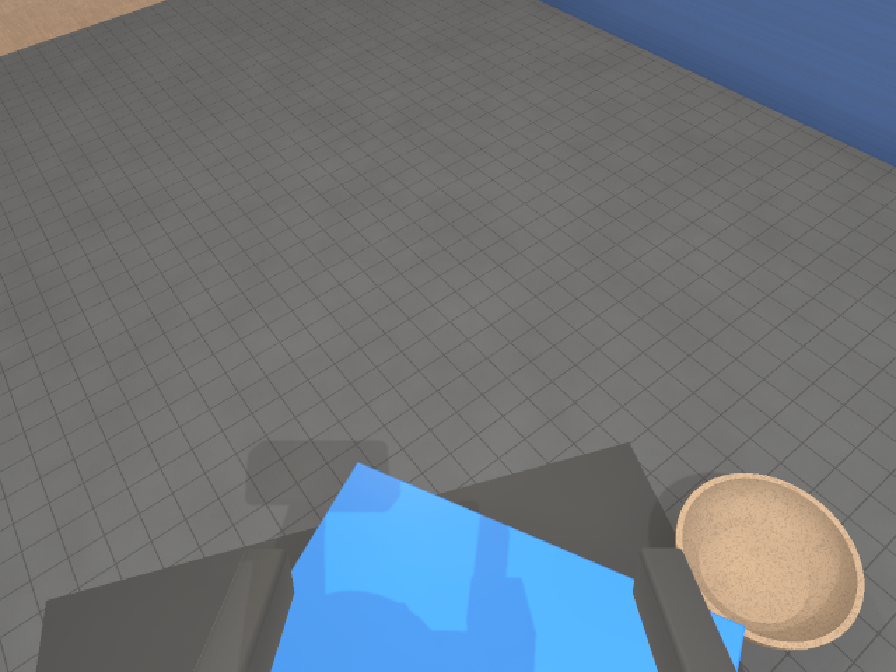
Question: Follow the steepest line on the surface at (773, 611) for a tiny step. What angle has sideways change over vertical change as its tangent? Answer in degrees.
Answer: ~90°

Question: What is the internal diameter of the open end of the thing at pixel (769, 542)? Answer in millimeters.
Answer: ~76 mm

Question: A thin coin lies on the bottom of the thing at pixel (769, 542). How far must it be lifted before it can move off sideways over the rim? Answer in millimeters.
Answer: ~21 mm

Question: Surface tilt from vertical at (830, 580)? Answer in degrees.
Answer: ~40°

